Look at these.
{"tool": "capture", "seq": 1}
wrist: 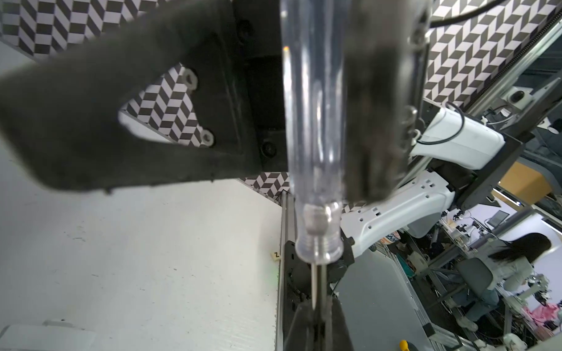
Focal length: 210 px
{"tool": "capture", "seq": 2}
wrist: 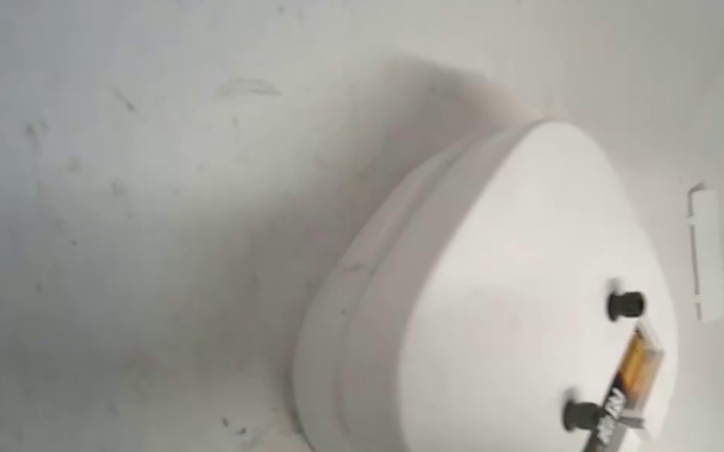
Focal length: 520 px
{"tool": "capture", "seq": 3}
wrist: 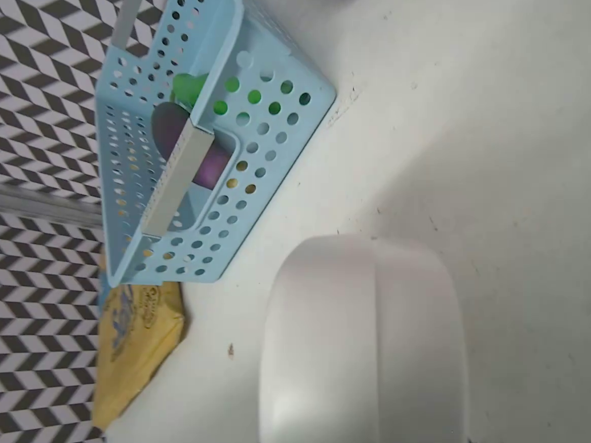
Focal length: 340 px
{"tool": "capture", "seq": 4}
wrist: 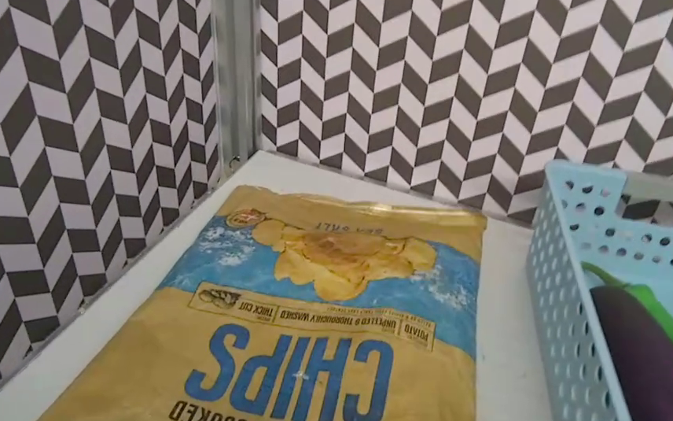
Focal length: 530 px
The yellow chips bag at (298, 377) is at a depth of twelve inches.
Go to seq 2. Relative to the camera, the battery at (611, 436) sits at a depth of five inches.
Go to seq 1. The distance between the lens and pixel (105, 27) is eighteen inches.
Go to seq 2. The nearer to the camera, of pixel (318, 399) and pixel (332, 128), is pixel (318, 399).
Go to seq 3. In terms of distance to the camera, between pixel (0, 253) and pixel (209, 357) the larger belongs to pixel (0, 253).
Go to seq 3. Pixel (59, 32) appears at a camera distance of nineteen inches.
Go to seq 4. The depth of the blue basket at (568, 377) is twelve inches.
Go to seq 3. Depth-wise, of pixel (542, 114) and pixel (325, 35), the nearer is pixel (542, 114).
